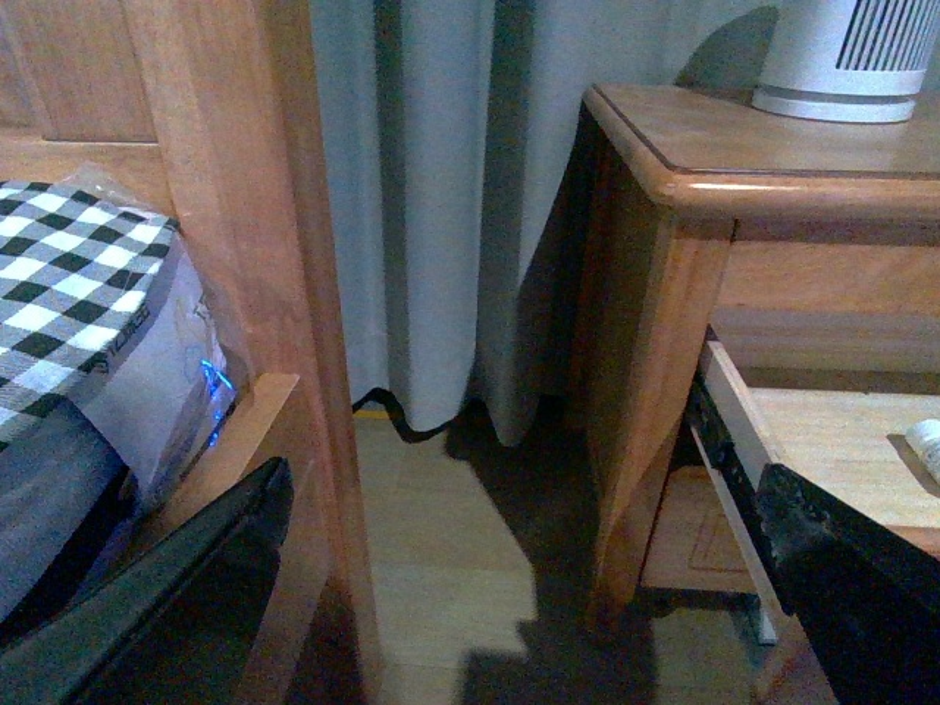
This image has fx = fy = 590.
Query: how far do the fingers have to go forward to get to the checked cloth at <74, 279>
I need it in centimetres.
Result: Approximately 13.4 centimeters.
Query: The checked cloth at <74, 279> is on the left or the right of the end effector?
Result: Left.
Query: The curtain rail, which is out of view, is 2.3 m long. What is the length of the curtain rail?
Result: The curtain rail is 2.3 m long.
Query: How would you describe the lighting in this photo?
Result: The lighting is dim, with dark shadows on the floor.
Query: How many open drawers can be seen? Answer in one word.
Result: One
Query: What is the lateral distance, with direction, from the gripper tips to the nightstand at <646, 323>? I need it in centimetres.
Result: Right: 11.7 centimeters.
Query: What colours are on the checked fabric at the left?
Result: black and white
